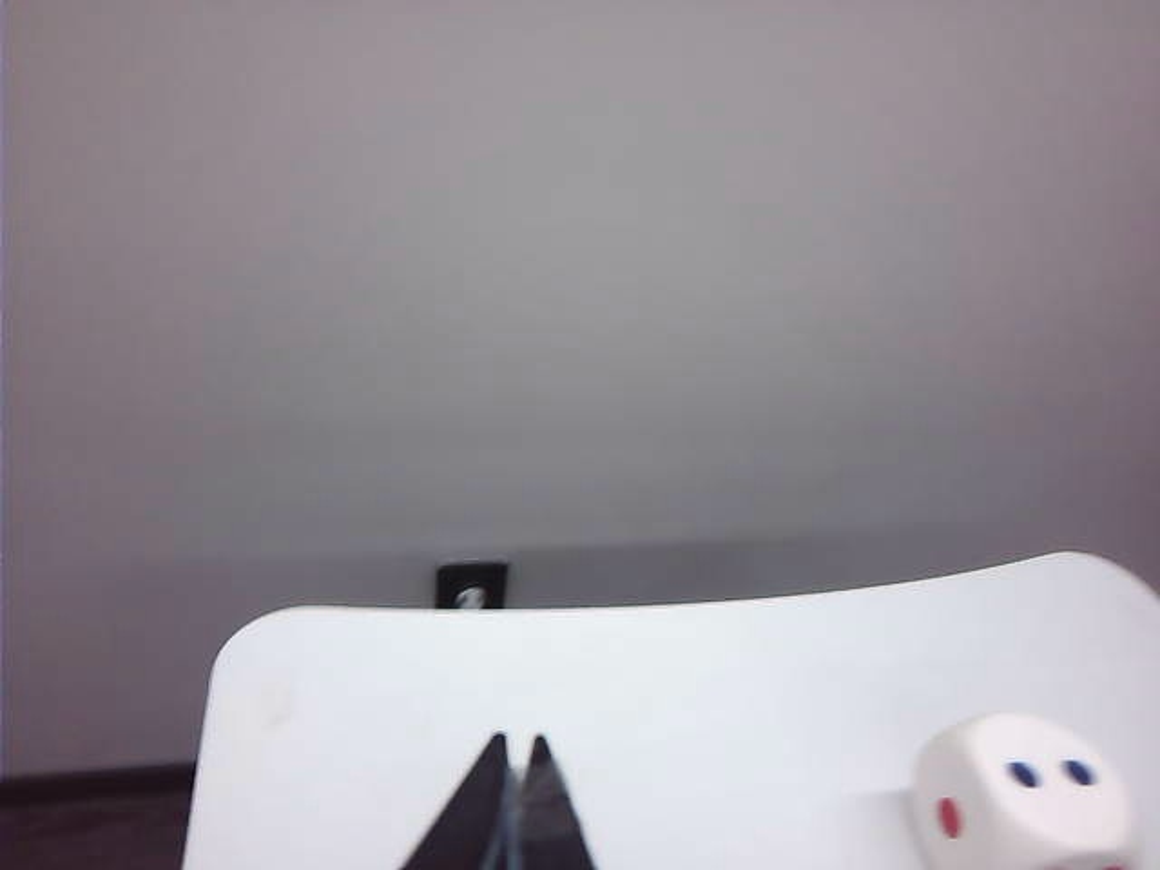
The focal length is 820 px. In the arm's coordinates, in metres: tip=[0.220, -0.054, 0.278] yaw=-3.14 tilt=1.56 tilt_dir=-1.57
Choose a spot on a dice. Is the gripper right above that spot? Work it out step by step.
Dice: at (1019, 805)
Going straight down, the gripper lands: below the image
Error right in the image: about 0.238 m
Error up in the image: about 0.203 m
Image right, in the arm's axes = (cos(yaw), sin(yaw)) = (cos(-3.14), sin(-3.14)) = (-1.000, -0.002)
Image up, in the arm's axes = (-sin(yaw), cos(yaw)) = (0.002, -1.000)
Move = error right * image right + error up * image up = 0.238 * (-1.000, -0.002) + 0.203 * (0.002, -1.000) = (-0.238, -0.203) m
New position = tip + move = (0.220, -0.054) + (-0.238, -0.203) = (-0.018, -0.257) m
Distance to move = sqrt((-0.238)^2 + (-0.203)^2) = 0.313 m
Lined up (within 0.02 m)? 0.313 >= 0.02, so no
